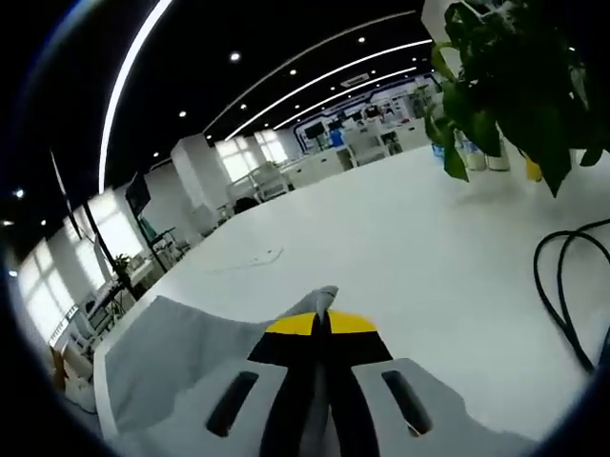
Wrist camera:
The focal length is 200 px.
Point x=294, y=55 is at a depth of 2.8 m.
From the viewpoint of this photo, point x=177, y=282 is 0.6 m away.
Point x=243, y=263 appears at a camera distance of 0.5 m.
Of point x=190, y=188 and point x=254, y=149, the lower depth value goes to point x=190, y=188.
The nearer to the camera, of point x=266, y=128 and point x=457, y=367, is point x=457, y=367.
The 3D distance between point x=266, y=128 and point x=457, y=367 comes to 6.3 m.
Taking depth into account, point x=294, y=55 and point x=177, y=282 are 4.0 m apart.
